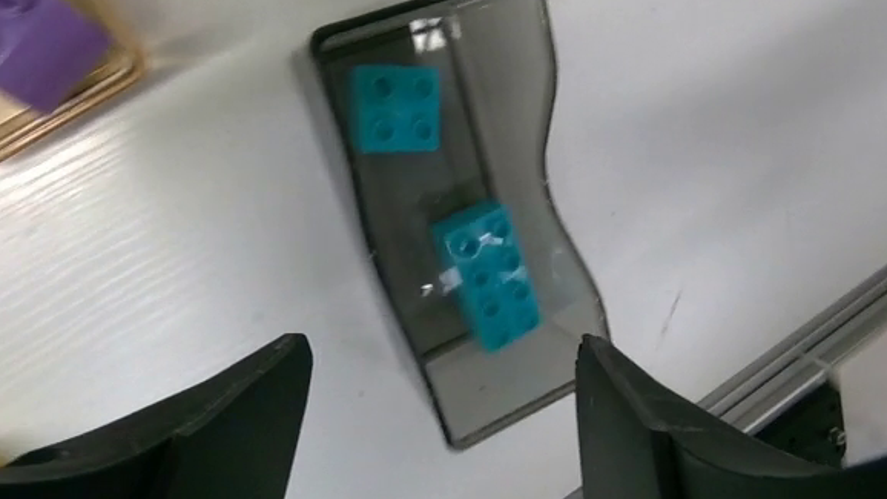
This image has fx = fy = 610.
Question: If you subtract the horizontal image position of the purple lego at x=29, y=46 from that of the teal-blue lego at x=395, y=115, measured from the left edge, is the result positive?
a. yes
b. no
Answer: a

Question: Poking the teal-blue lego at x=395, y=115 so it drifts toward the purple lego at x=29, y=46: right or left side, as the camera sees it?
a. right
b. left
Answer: a

